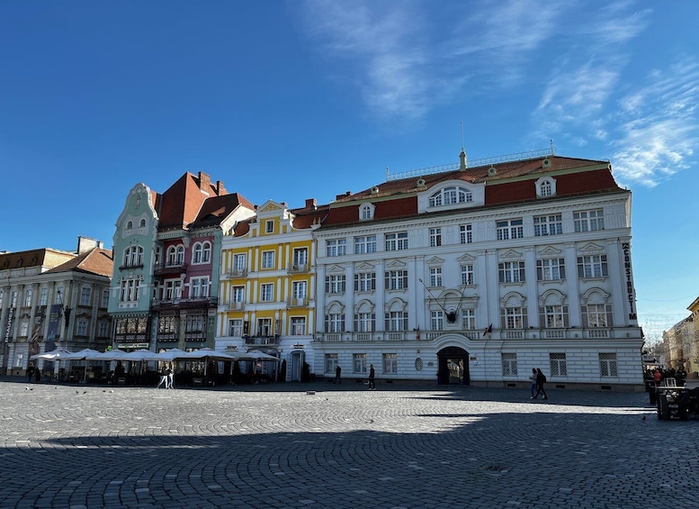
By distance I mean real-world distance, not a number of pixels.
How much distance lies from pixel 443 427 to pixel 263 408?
25.9ft

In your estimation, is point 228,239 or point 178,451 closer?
point 178,451

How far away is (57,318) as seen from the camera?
203 ft

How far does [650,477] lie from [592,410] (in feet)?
45.6

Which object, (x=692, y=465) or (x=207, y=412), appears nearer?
(x=692, y=465)

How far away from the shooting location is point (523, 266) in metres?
41.4

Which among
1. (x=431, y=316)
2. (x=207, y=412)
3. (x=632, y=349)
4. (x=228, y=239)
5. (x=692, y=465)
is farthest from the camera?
(x=228, y=239)

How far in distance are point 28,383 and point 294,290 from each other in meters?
22.4

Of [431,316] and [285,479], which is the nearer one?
[285,479]

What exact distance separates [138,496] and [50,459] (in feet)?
11.4

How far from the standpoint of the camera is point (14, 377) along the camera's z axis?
54.6 metres

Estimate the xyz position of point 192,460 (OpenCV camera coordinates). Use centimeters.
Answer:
(-277, 365, 964)

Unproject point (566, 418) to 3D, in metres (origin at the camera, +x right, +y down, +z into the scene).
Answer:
(7.12, 5.38, 17.86)

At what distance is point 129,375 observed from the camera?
137 ft

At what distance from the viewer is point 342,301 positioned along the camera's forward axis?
156ft

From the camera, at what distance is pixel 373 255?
154 ft

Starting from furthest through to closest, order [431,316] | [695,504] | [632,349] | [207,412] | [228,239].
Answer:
1. [228,239]
2. [431,316]
3. [632,349]
4. [207,412]
5. [695,504]

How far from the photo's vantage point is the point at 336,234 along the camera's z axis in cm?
4897

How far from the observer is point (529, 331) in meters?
40.0

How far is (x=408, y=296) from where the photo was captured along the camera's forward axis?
148ft

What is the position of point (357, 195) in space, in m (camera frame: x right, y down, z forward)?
(0.77, -5.64, 51.62)

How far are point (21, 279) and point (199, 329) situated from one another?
29.4 meters

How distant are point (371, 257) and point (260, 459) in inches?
1471
